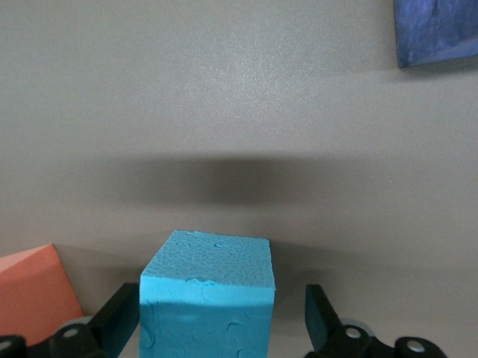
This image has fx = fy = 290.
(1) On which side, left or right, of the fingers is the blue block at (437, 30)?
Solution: right
